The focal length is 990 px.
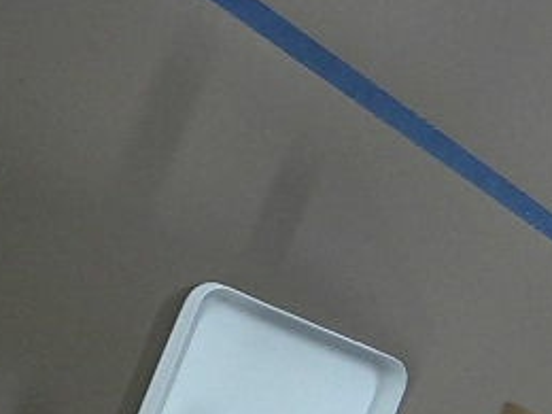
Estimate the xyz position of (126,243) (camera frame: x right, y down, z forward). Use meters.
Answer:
(-0.052, 0.012, 0.337)

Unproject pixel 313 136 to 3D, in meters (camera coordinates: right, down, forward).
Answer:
(0.013, -0.026, 0.374)

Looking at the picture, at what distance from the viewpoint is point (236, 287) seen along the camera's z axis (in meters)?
0.36

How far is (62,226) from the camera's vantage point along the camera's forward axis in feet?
1.06

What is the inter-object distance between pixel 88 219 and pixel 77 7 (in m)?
0.07

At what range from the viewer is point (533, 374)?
45.8cm

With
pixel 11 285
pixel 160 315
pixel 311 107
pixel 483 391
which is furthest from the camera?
pixel 483 391

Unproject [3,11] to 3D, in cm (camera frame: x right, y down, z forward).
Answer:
(-8.5, -6.1, 30.4)

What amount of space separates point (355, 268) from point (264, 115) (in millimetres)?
75

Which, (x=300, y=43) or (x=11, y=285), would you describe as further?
(x=300, y=43)

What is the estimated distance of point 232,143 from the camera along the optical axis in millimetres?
356

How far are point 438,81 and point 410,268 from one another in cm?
7.5

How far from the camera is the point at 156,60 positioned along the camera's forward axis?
335 millimetres

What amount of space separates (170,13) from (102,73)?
0.105 ft

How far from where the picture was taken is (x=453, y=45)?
0.41m

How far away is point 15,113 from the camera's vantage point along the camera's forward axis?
31.0cm

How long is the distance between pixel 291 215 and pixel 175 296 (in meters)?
0.06

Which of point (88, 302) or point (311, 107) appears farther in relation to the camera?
point (311, 107)

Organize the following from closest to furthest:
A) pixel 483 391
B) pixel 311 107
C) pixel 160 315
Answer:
pixel 160 315 → pixel 311 107 → pixel 483 391

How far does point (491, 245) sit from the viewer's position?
0.43 metres

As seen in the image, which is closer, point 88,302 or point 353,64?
point 88,302

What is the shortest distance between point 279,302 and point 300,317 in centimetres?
1.2

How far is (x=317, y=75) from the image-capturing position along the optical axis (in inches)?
14.64
